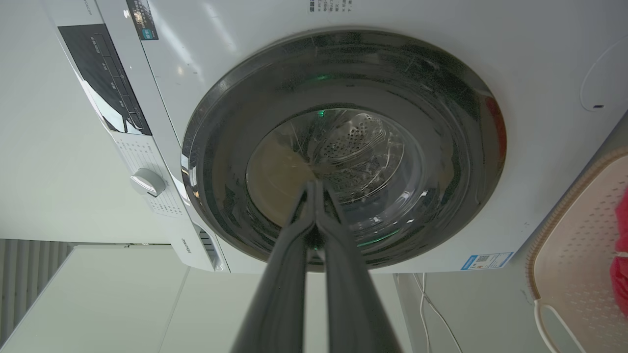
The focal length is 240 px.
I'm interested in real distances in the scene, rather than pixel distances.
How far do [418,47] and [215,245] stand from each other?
0.52m

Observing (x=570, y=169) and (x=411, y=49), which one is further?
(x=570, y=169)

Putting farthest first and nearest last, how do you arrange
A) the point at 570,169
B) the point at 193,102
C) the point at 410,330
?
the point at 410,330
the point at 570,169
the point at 193,102

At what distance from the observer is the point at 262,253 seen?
0.49 metres

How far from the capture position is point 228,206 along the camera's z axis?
410 millimetres

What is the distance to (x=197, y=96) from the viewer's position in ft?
1.08

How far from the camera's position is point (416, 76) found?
270mm

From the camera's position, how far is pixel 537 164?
0.41 metres

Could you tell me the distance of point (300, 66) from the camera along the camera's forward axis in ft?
0.87

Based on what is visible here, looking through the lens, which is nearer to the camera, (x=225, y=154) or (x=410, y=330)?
(x=225, y=154)

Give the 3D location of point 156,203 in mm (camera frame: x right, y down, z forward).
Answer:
(-298, 58, 464)

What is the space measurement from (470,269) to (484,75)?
50.5cm

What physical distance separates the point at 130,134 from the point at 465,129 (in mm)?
492

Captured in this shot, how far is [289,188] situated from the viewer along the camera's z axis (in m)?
0.46

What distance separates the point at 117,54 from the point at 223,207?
256 millimetres

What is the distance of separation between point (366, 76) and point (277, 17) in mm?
120

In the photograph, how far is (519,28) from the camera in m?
0.28

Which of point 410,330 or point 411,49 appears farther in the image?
point 410,330

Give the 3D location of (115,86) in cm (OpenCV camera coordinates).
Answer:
(-27.7, -12.2, 33.5)

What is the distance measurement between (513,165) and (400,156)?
200 mm

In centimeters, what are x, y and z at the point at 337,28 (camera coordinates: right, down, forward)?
(3.0, -16.8, 27.9)

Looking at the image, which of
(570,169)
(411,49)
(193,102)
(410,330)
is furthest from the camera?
(410,330)

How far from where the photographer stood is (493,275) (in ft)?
2.23
